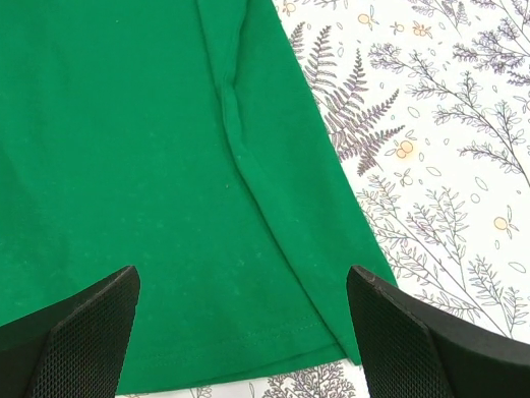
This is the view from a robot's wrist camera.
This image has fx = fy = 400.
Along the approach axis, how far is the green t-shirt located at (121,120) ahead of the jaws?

approximately 161 mm

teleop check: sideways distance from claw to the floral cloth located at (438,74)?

right by 139 mm

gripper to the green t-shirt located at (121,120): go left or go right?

left

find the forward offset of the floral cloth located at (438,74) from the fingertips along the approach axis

approximately 185 mm

